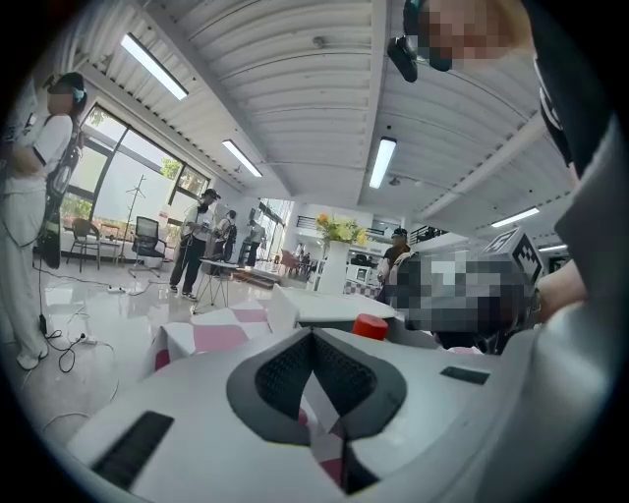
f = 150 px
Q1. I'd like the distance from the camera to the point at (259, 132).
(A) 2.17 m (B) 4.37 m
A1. (A) 2.17 m

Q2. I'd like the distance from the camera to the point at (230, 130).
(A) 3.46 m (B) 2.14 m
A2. (B) 2.14 m

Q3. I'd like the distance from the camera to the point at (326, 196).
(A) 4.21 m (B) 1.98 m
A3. (A) 4.21 m

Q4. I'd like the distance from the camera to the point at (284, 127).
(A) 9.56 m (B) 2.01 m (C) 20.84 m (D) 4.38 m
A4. (B) 2.01 m

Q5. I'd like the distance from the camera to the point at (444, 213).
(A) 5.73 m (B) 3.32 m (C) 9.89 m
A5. (B) 3.32 m

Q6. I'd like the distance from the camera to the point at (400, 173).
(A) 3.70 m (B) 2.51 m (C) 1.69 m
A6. (B) 2.51 m

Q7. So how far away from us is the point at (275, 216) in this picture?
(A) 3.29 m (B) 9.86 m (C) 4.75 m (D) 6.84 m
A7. (C) 4.75 m

